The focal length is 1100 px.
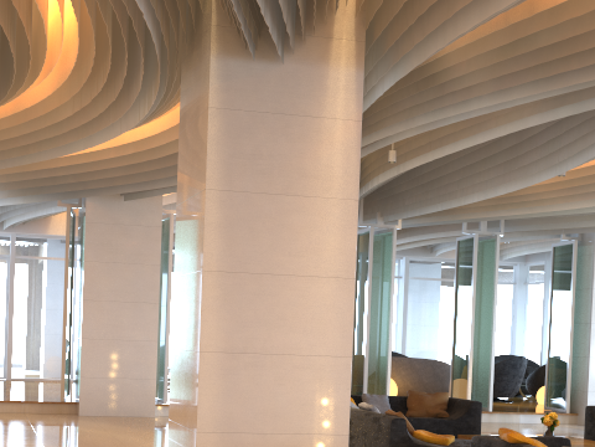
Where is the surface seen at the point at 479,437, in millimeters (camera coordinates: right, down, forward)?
(1591, 1864, 9534)

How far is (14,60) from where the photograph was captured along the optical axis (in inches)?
392

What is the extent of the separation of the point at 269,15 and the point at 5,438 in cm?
764

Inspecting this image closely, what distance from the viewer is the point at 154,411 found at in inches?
700

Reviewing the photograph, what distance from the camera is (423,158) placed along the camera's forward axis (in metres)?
13.3

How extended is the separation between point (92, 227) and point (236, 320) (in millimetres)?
9713

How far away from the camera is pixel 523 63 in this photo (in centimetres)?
940

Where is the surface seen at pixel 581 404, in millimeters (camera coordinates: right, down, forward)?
(5238, 3318, 20227)

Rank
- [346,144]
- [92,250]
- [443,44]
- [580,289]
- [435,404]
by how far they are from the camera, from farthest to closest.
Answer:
[580,289]
[92,250]
[435,404]
[346,144]
[443,44]

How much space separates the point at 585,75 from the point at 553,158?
181 inches

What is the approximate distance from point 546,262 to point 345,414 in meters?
19.1

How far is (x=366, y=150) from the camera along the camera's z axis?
12826 mm

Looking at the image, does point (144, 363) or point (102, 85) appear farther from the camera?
point (144, 363)

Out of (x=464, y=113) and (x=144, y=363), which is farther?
(x=144, y=363)

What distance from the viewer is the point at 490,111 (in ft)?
33.9

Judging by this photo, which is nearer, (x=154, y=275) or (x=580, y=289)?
(x=154, y=275)

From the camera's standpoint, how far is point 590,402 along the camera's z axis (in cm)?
2007

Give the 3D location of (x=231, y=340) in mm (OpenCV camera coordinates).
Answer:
(-515, 907, 8498)

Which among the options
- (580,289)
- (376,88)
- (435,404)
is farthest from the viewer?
(580,289)

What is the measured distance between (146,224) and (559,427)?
8026 millimetres

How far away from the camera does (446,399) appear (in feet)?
53.1

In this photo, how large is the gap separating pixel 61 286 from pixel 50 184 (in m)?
7.93

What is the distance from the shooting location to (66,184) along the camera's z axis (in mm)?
17624
